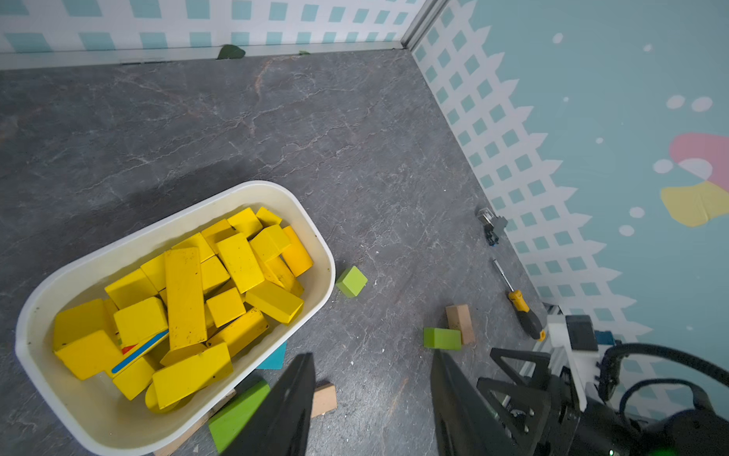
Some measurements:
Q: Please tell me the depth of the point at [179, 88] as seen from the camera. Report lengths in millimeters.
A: ~358 millimeters.
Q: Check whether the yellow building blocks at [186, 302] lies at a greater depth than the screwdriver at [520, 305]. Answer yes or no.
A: No.
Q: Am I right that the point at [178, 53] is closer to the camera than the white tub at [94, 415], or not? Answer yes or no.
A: No.
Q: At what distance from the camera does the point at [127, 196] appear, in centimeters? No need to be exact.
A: ~30 centimeters.
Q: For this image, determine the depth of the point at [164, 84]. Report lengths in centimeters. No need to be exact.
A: ~35 centimeters.
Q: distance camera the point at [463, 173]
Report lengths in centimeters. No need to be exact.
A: ~61 centimeters.
